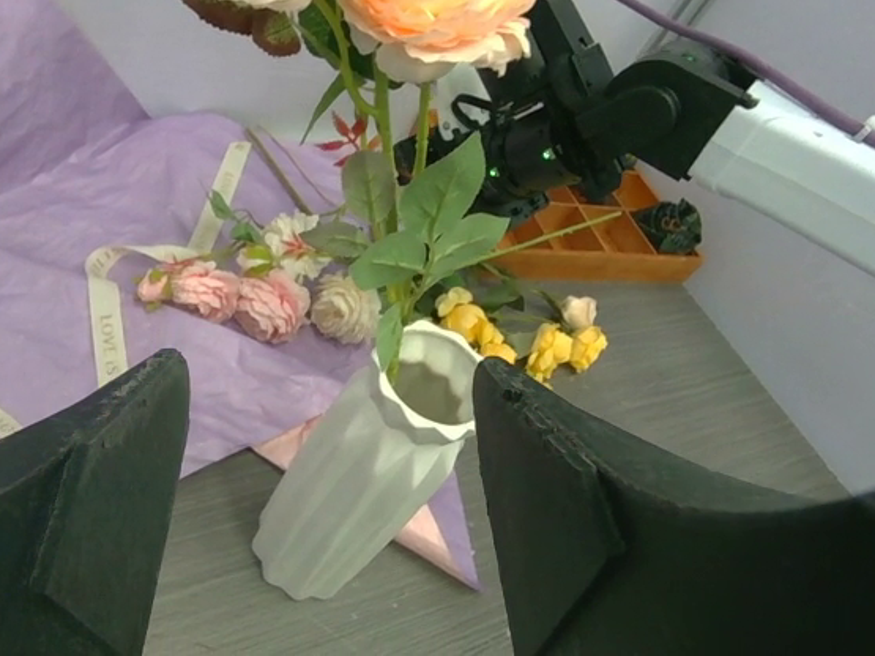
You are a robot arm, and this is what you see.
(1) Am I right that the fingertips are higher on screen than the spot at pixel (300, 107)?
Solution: no
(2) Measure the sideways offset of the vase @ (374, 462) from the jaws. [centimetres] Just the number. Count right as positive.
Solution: 2.1
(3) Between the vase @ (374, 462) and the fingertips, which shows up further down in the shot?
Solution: the vase @ (374, 462)
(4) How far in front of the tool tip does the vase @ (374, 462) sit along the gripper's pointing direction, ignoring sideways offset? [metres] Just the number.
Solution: 0.075
